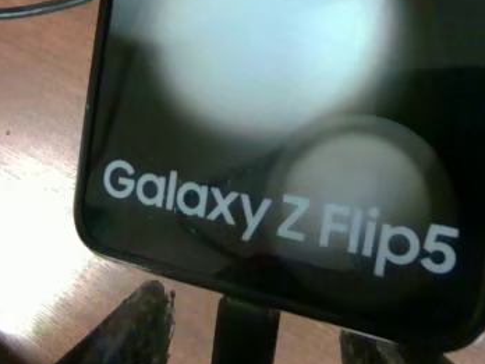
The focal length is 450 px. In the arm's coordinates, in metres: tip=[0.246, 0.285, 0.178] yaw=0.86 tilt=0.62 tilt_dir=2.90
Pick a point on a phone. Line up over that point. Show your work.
Phone: pixel (322, 23)
Spot straight below the gripper: (260, 306)
Error right in the image ≈ 0.019 m
Error up in the image ≈ 0.049 m
Image right, in the arm's axes = (cos(yaw), sin(yaw)) = (cos(0.86), sin(0.86)) = (0.652, 0.758)
Image up, in the arm's axes = (-sin(yaw), cos(yaw)) = (-0.758, 0.652)
Move = error right × image right + error up × image up = 0.019 × (0.652, 0.758) + 0.049 × (-0.758, 0.652) = (-0.025, 0.046) m
New position = tip + move = (0.246, 0.285) + (-0.025, 0.046) = (0.221, 0.331) m
Length of the move = √((-0.025)² + 0.046²) = 0.052 m
Lined up already (within 0.02 m)? 0.052 ≥ 0.02, so no
